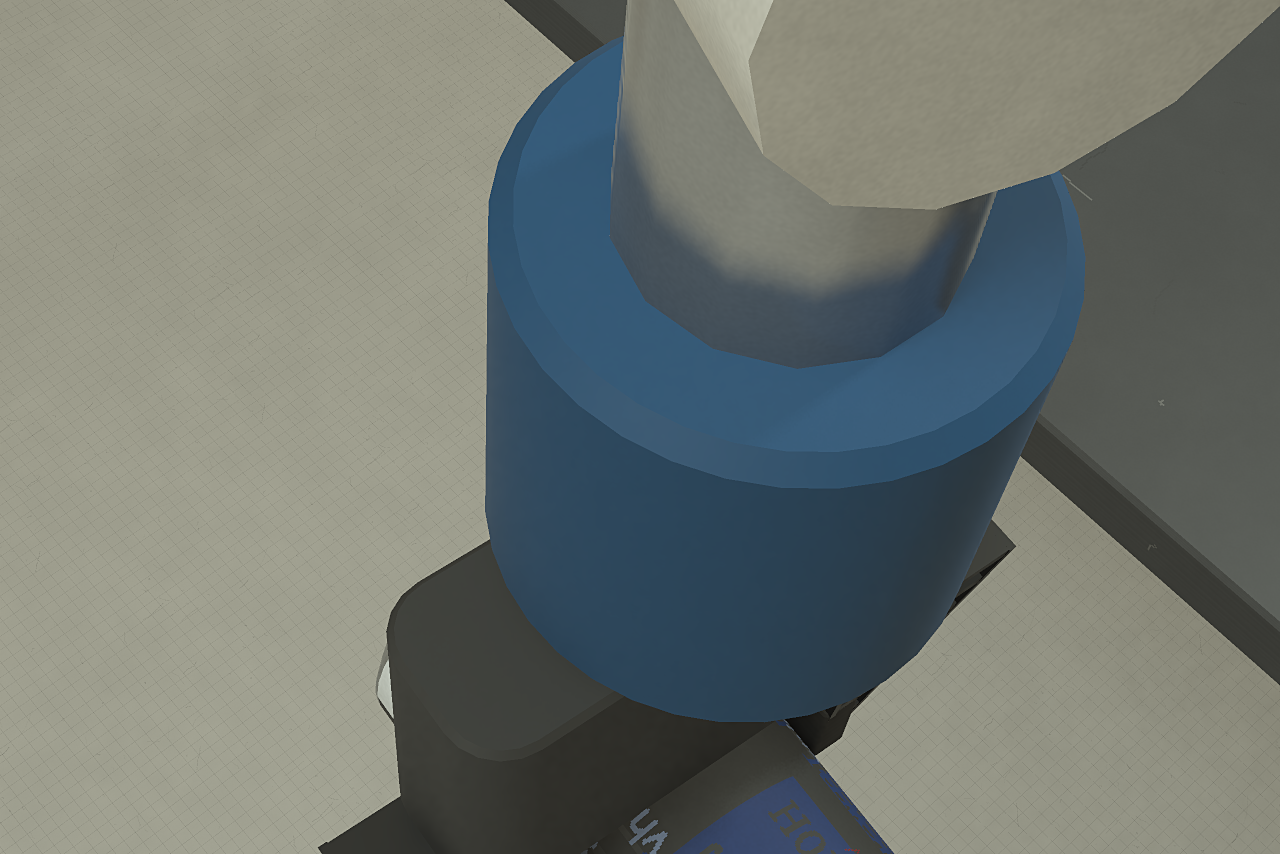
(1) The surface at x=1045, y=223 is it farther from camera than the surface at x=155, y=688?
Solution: no
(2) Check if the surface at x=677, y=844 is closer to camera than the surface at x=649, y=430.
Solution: no
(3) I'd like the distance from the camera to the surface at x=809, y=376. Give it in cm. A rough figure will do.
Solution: 23 cm
